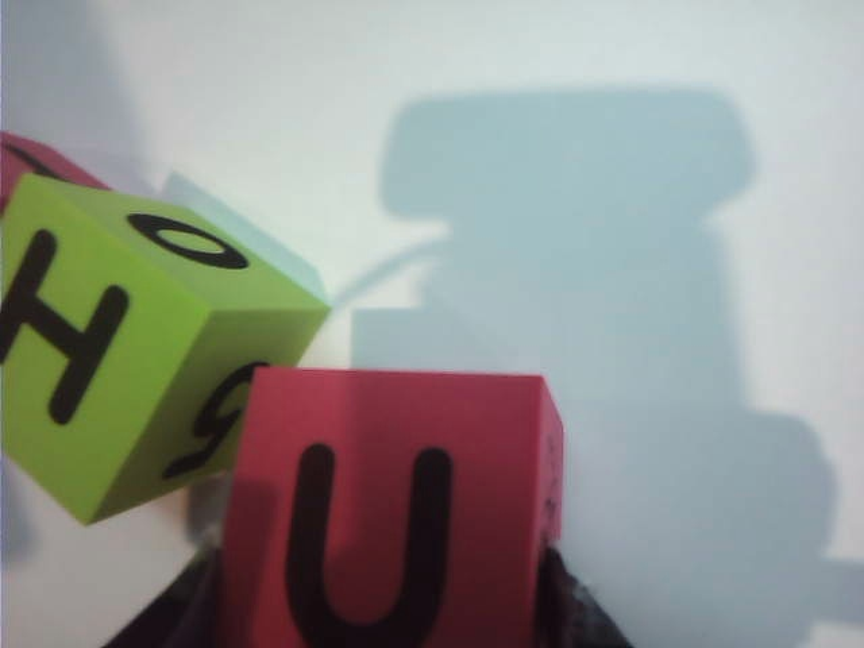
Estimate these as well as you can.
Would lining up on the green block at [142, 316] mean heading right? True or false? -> false
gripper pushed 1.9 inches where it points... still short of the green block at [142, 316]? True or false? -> false
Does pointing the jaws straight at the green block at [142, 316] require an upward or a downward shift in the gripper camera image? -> up
